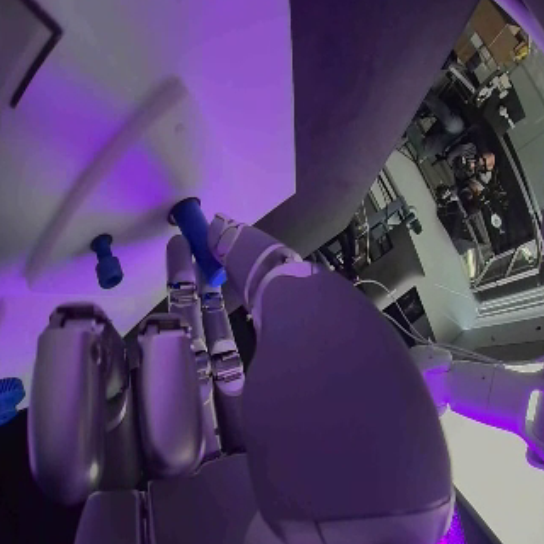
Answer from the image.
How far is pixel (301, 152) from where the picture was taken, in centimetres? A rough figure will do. 18 centimetres.
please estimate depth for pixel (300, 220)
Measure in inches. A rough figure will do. 13 inches.
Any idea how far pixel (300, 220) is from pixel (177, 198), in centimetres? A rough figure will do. 23 centimetres.
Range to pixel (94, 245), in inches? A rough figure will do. 4 inches.
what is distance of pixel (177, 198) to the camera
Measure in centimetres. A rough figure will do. 12 centimetres.
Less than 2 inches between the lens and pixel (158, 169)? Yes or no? No.
